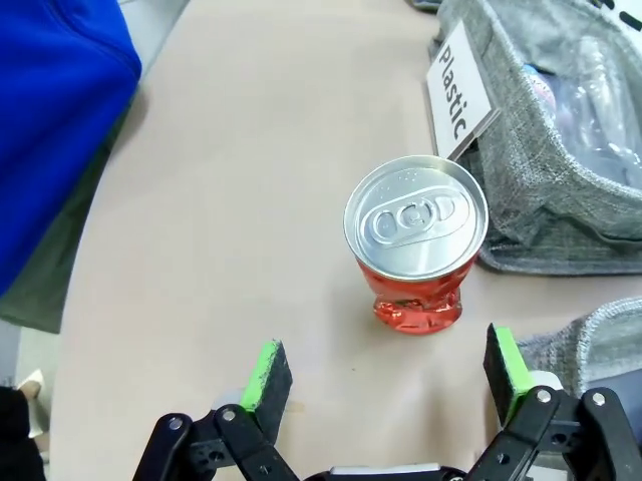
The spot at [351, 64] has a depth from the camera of 34 cm.
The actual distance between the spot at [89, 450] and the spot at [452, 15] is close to 45 cm.
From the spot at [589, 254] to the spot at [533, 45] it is 24 cm.
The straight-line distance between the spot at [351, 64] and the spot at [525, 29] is 20 cm.
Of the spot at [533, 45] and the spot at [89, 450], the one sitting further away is the spot at [533, 45].
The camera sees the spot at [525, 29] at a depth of 30 cm.
